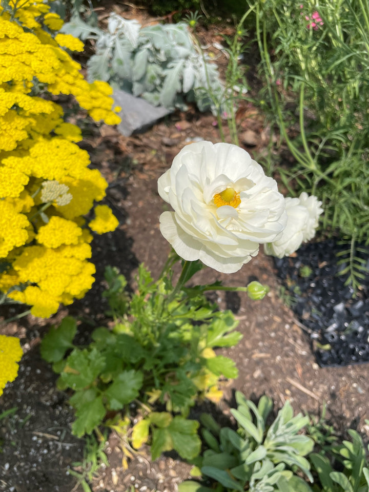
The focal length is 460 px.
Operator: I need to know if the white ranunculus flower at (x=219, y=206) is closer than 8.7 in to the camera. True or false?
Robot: False
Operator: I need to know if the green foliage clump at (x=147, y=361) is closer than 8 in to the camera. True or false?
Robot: False
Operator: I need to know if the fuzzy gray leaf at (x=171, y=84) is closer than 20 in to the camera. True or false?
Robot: False
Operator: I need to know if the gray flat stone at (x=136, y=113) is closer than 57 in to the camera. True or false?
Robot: True
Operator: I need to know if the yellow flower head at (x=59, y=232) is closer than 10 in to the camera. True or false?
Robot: False
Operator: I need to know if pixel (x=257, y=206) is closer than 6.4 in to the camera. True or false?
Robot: False
